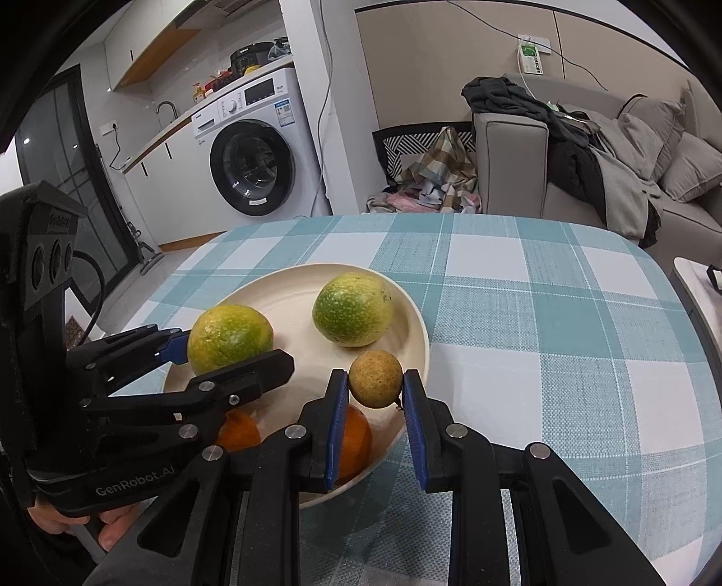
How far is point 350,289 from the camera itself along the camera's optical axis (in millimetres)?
166

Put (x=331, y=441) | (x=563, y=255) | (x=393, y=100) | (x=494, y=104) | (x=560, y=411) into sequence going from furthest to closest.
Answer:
(x=393, y=100)
(x=494, y=104)
(x=563, y=255)
(x=560, y=411)
(x=331, y=441)

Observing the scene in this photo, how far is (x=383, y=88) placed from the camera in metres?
1.067

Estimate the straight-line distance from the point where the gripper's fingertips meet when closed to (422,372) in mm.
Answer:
26

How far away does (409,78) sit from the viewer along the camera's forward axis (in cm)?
99.4

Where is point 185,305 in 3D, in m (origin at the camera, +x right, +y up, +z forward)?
(-0.234, 0.008, 0.286)

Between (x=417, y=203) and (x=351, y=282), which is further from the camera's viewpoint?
(x=417, y=203)

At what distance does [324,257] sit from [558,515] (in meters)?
0.293

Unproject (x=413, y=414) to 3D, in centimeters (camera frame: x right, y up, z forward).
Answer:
(1.3, -3.3, 8.5)

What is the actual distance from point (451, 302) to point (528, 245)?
12.2 cm

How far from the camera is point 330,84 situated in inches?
28.84

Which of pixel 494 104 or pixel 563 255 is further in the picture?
pixel 494 104

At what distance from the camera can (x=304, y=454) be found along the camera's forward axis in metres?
0.068

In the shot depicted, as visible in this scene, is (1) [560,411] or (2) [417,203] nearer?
(1) [560,411]

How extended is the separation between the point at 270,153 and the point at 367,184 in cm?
48.4

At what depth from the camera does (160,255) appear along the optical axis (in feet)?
5.375

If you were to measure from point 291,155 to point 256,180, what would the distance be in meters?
0.320

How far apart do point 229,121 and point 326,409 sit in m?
1.232

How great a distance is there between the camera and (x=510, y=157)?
0.606m

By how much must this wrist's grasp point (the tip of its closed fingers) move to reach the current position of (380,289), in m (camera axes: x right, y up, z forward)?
(0.003, 0.050, 0.039)

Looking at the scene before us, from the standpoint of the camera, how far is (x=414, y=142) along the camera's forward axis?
121.7 centimetres

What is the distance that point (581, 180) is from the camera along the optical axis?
555mm

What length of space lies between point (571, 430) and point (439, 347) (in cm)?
10.2

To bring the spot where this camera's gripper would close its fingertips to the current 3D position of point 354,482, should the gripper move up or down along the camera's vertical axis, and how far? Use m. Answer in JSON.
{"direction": "down", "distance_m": 0.035}

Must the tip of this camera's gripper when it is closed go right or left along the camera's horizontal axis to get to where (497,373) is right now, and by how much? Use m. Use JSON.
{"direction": "right", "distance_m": 0.076}

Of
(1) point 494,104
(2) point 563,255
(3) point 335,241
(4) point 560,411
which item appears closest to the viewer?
(4) point 560,411

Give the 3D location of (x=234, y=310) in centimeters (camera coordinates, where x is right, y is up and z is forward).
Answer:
(-8.6, 0.1, 15.6)
